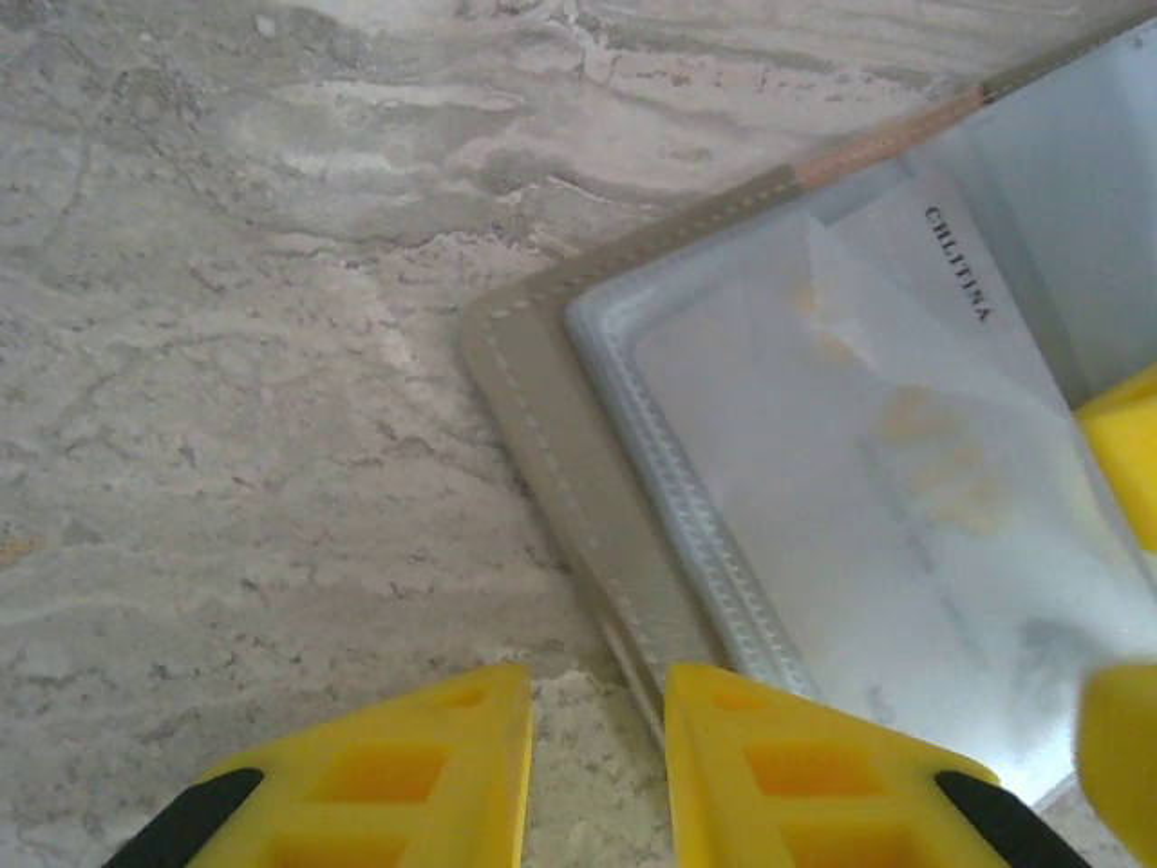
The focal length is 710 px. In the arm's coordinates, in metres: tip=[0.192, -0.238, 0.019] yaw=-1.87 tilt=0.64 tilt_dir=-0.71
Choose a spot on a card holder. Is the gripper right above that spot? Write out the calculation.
Card holder: pixel (545, 416)
Going straight down, the gripper lands at: (584, 691)
Error right in the picture ≈ -0.006 m
Error up in the picture ≈ 0.038 m
Picture right, in the arm's axes = (cos(yaw), sin(yaw)) = (cos(-1.87), sin(-1.87)) = (-0.295, -0.956)
Picture up, in the arm's axes = (-sin(yaw), cos(yaw)) = (0.956, -0.295)
Move = error right × picture right + error up × picture up = -0.006 × (-0.295, -0.956) + 0.038 × (0.956, -0.295) = (0.038, -0.005) m
Goal = tip + move = (0.192, -0.238) + (0.038, -0.005) = (0.230, -0.243) m
Length of the move = √(0.038² + (-0.005)²) = 0.038 m
Lined up (within 0.02 m)? 0.038 ≥ 0.02, so no
